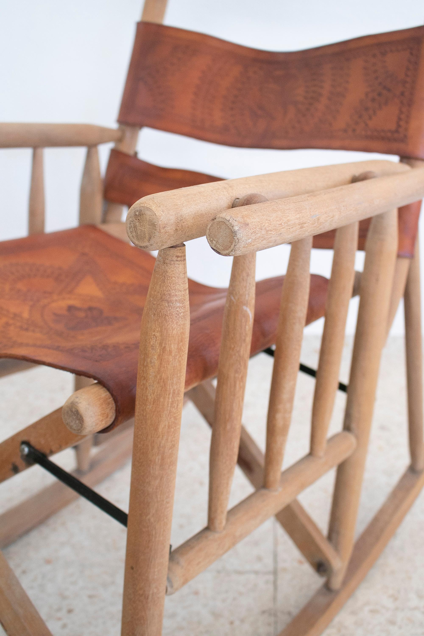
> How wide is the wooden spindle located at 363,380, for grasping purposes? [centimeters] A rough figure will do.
4 cm wide.
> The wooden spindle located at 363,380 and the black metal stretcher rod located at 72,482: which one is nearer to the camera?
Going with the black metal stretcher rod.
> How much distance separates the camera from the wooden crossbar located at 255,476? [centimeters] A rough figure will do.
Approximately 136 cm.
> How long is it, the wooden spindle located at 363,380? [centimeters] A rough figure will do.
close to 51 cm
